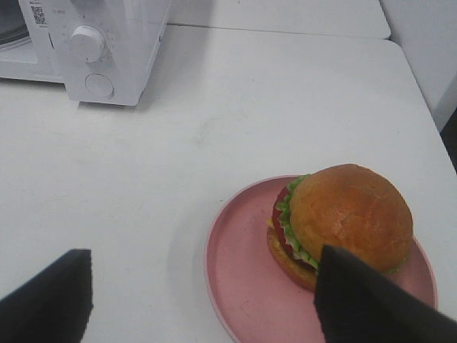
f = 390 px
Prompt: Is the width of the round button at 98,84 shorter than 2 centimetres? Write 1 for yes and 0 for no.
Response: 0

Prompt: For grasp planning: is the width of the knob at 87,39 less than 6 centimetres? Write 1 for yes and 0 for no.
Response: 1

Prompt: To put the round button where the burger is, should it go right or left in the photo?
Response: right

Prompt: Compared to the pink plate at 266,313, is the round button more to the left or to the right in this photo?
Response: left

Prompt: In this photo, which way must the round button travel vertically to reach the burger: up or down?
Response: down

